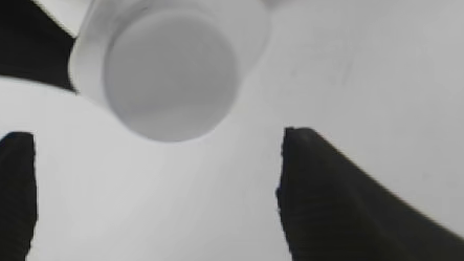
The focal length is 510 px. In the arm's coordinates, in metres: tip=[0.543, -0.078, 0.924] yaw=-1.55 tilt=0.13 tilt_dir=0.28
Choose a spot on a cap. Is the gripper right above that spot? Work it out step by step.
Cap: pixel (171, 74)
Going straight down, the gripper lands at: (163, 123)
Offset right in the picture: about 0.002 m
Offset up in the picture: about 0.014 m
Picture right, in the arm's axes = (cos(yaw), sin(yaw)) = (cos(-1.55), sin(-1.55)) = (0.021, -1.000)
Picture up, in the arm's axes = (-sin(yaw), cos(yaw)) = (1.000, 0.021)
Move = offset right * picture right + offset up * picture up = 0.002 * (0.021, -1.000) + 0.014 * (1.000, 0.021) = (0.014, -0.002) m
Goal = tip + move = (0.543, -0.078) + (0.014, -0.002) = (0.557, -0.080) m
Distance to move = sqrt(0.014^2 + (-0.002)^2) = 0.014 m
Lined up (within 0.02 m)? 0.014 < 0.02, so yes
